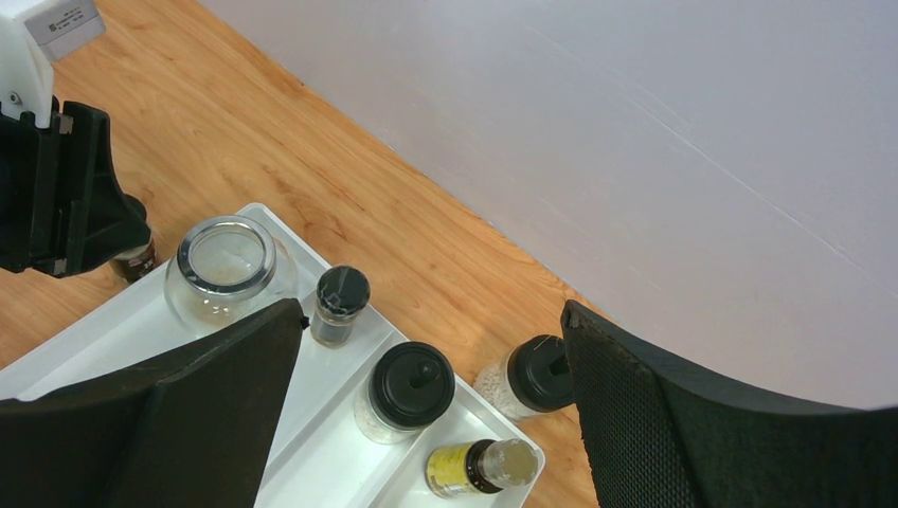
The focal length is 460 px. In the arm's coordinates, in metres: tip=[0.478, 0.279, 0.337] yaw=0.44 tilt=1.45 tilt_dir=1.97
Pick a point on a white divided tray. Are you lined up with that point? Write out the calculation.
White divided tray: pixel (328, 470)
Going straight down, the gripper lands at: (327, 455)
Offset right in the picture ≈ 0.002 m
Offset up in the picture ≈ -0.012 m
Picture right, in the arm's axes = (cos(yaw), sin(yaw)) = (cos(0.44), sin(0.44)) = (0.905, 0.426)
Picture up, in the arm's axes = (-sin(yaw), cos(yaw)) = (-0.426, 0.905)
Move = offset right * picture right + offset up * picture up = 0.002 * (0.905, 0.426) + (-0.012) * (-0.426, 0.905) = (0.007, -0.010) m
Target = tip + move = (0.478, 0.279) + (0.007, -0.010) = (0.485, 0.269) m
Length of the move = sqrt(0.007^2 + (-0.010)^2) = 0.012 m
Lined up (within 0.02 m)? 0.012 < 0.02, so yes
